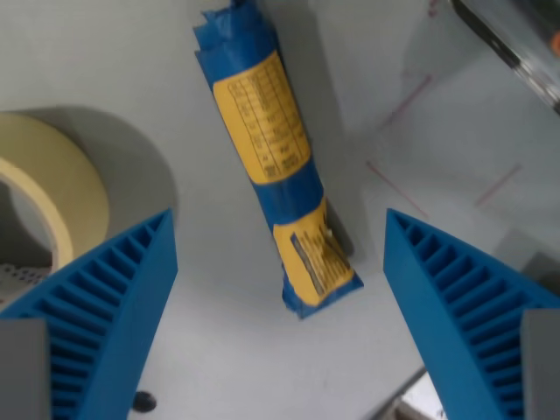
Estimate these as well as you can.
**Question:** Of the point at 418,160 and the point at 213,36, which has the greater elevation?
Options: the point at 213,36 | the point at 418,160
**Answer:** the point at 213,36

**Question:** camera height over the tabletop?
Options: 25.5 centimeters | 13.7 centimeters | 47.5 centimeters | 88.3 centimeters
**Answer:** 25.5 centimeters

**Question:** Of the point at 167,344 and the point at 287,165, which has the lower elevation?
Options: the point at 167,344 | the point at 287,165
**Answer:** the point at 167,344

